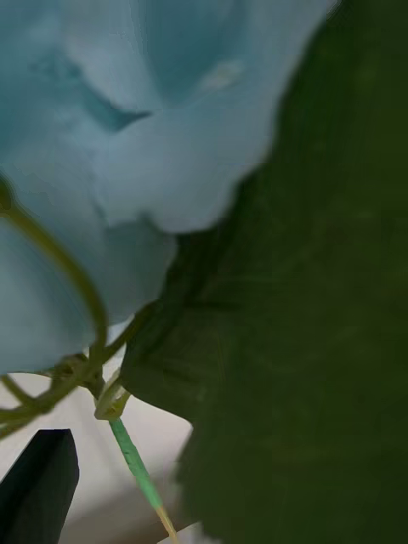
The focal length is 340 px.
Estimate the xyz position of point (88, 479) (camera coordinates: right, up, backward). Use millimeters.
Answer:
(-57, -107, -172)

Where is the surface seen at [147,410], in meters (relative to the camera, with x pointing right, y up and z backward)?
(-0.026, -0.068, -0.165)

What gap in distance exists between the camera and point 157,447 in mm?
175

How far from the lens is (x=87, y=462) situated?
0.167 m

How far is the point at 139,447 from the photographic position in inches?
6.78

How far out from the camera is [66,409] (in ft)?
0.506

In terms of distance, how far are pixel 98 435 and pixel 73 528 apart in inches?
2.55

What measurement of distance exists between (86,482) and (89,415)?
0.144 ft

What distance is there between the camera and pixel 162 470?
0.182 metres

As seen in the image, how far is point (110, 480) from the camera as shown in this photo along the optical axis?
175mm

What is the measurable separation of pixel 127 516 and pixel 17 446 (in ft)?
0.258

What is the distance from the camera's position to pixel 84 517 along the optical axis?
0.180 m

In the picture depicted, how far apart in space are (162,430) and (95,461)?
0.037m

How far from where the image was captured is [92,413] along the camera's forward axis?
15.8 centimetres

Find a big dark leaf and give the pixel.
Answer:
(307, 341)
